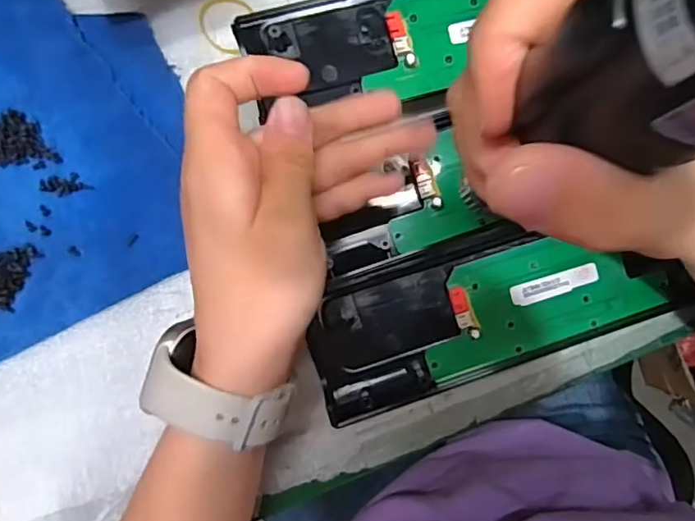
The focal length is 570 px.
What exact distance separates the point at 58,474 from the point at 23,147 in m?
0.164

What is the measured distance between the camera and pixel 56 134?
0.314 metres

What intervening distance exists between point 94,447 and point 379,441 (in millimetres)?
142

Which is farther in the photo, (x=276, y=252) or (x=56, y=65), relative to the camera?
(x=56, y=65)

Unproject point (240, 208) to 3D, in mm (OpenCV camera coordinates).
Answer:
(-36, -18, 212)

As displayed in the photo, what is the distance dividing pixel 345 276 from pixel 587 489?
0.239 metres

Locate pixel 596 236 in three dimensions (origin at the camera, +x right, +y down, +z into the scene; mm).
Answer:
(53, -5, 115)

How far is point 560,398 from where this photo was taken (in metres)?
0.483

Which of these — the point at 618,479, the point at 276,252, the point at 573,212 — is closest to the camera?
the point at 573,212

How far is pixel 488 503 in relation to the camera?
1.270ft

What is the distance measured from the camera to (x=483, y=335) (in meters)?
0.291

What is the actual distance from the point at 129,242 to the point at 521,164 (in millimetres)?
242

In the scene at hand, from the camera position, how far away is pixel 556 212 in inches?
4.53

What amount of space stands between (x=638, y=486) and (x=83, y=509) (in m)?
0.355

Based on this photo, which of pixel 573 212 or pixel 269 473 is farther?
pixel 269 473

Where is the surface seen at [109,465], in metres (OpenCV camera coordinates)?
(-0.115, 0.103, 0.306)

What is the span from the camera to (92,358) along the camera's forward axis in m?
0.311

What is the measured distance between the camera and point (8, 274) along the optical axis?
0.310 meters

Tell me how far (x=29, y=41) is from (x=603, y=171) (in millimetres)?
298

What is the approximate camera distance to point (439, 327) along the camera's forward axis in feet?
0.979

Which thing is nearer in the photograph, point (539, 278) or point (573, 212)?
point (573, 212)

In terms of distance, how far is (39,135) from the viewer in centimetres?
31.5

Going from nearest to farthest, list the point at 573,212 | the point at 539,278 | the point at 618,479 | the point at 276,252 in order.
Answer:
the point at 573,212 < the point at 276,252 < the point at 539,278 < the point at 618,479
